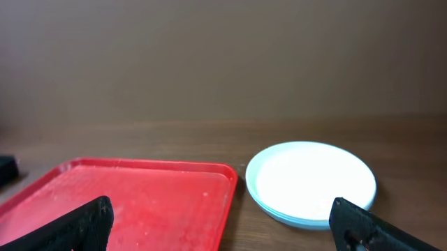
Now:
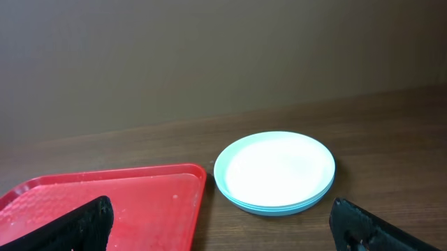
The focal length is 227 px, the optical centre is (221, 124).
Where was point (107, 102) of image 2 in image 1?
[145, 94]
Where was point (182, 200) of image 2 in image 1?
[211, 199]
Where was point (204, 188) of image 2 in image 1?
[235, 190]
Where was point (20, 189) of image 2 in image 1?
[64, 167]
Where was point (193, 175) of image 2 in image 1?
[224, 176]
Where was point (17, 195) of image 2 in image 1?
[60, 172]
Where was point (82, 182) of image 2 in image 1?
[117, 168]
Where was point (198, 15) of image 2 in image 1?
[243, 18]
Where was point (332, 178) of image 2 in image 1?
[372, 199]
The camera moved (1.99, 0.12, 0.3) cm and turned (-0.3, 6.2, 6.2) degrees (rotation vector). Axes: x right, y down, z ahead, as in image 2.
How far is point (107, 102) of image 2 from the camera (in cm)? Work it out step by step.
Same point in image 1: (145, 94)
Lens distortion: small
Without the rotation = (145, 94) rotated by (0.3, -6.2, -6.2) degrees = (113, 102)
Shift in x = 113 - 107 = 6 px, too small to triangulate
Depth ≈ 63.1 cm
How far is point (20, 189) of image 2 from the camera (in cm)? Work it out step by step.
Same point in image 1: (64, 167)
Lens distortion: small
Without the rotation = (64, 167) rotated by (0.3, -6.2, -6.2) degrees = (31, 189)
Shift in x = 31 - 20 = 11 px
Pixels from centre = 31 - 221 = -190 px
Depth = (focal length × move right - pixels from centre × move ahead) / shift = (227 × 1.99 - (-190) × 0.3) / 11 = (451.73 - (-57)) / 11 = 508.73 / 11 = 46.2 cm
